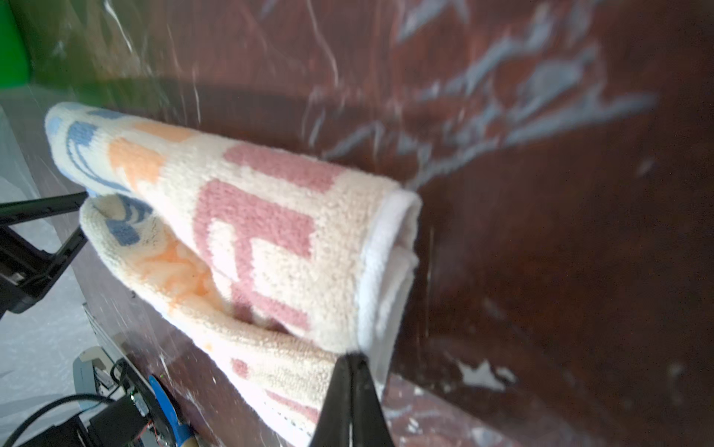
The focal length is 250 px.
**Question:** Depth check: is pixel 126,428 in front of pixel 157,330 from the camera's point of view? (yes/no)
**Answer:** no

